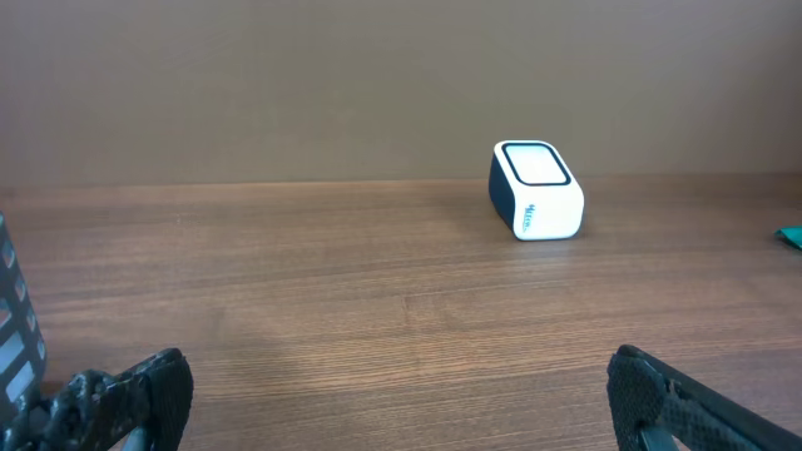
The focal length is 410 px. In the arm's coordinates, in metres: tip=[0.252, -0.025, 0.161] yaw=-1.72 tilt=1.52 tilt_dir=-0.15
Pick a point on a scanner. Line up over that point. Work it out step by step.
Scanner: at (536, 206)
Where the gripper would land: below the image
Gap right in the image ≈ 0.160 m
Gap up in the image ≈ 0.356 m
Image right, in the arm's axes = (cos(yaw), sin(yaw)) = (cos(-1.72), sin(-1.72)) = (-0.149, -0.989)
Image up, in the arm's axes = (-sin(yaw), cos(yaw)) = (0.989, -0.149)
Move = gap right × image right + gap up × image up = 0.160 × (-0.149, -0.989) + 0.356 × (0.989, -0.149) = (0.328, -0.211) m
New position = tip + move = (0.252, -0.025) + (0.328, -0.211) = (0.580, -0.236) m
Length of the move = √(0.328² + (-0.211)²) = 0.390 m
Lined up to begin with (within 0.02 m)? 0.390 ≥ 0.02, so no
